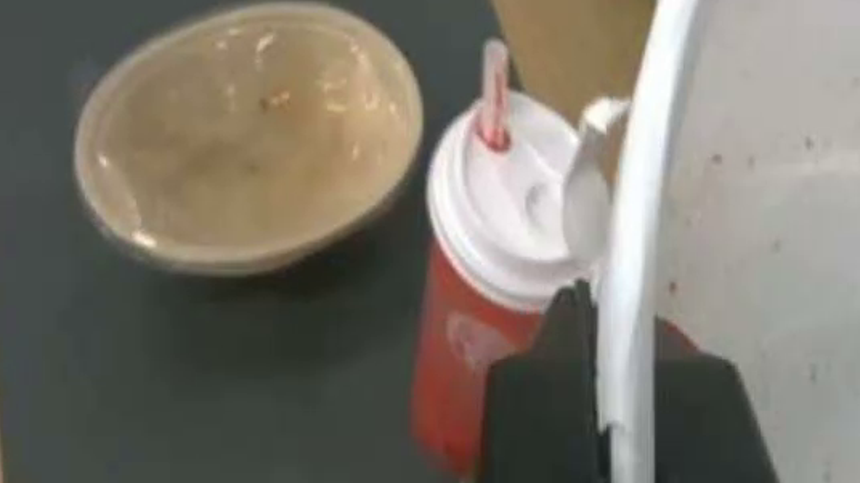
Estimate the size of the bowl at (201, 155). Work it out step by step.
Real size ≈ 21.3 cm
Opposite edges: (82, 196), (416, 84)
Size in pixels = √((416 - 82)² + (196 - 84)²) = 352 px
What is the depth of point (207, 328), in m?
0.498
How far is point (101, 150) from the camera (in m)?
0.458
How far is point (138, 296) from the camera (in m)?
0.492
